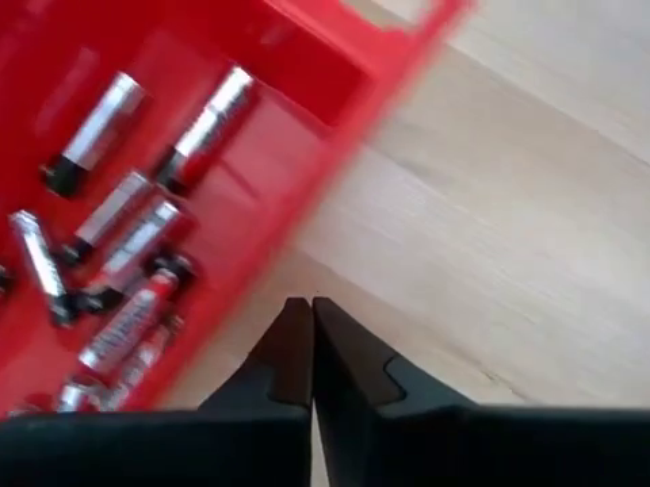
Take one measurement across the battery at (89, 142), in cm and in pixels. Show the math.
True size ≈ 5.1 cm
Edge pixels: (54, 189), (137, 82)
Apparent size = √((137 − 54)² + (189 − 82)²) = 135 px
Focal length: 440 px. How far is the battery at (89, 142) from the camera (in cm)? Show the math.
Distance = focal length × true size / apparent size = 440 × 5.1 / 135 = 16.6 cm
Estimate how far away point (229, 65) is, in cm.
16.7
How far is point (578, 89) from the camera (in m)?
0.161
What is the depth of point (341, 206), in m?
0.166
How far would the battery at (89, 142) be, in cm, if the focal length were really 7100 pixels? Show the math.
Distance = focal length × true size / apparent size = 7100 × 5.1 / 135 = 268.2 cm
